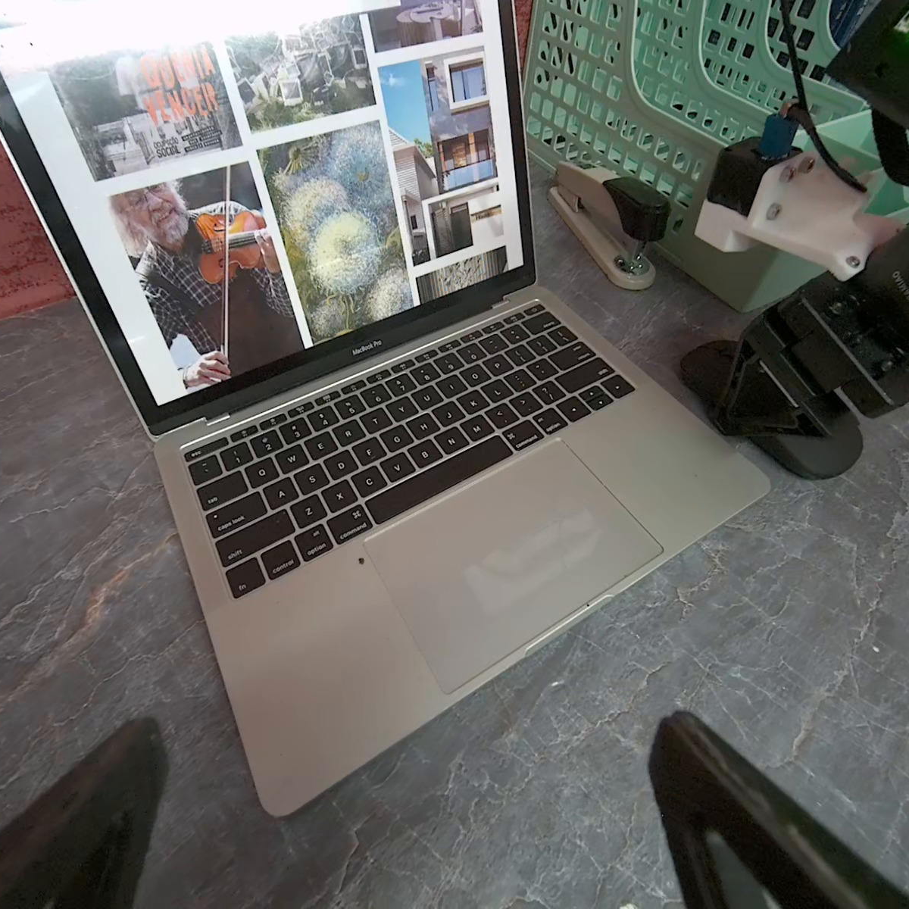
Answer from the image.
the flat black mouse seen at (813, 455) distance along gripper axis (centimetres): 20.5
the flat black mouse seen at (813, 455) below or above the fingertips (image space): above
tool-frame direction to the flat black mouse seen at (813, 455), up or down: down
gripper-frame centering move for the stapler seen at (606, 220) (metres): 0.166 right; 0.056 up
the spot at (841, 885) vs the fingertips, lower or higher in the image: lower
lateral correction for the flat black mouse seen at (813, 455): right
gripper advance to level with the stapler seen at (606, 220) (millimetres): 401
